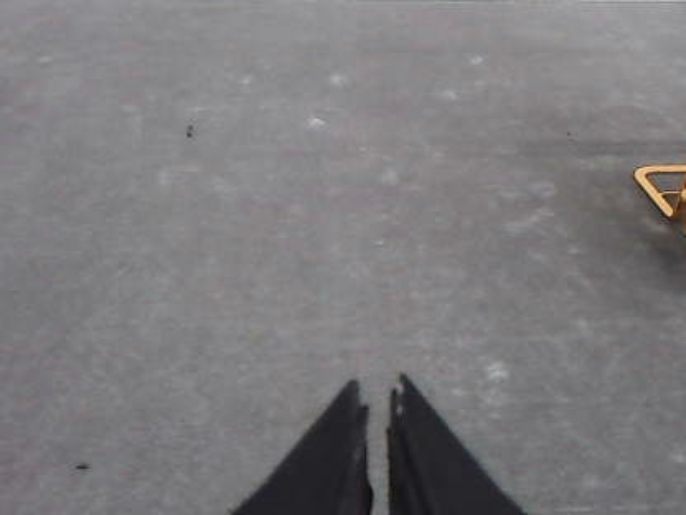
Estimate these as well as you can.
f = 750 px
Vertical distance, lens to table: 8.1 inches
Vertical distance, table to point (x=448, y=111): 0.0 inches
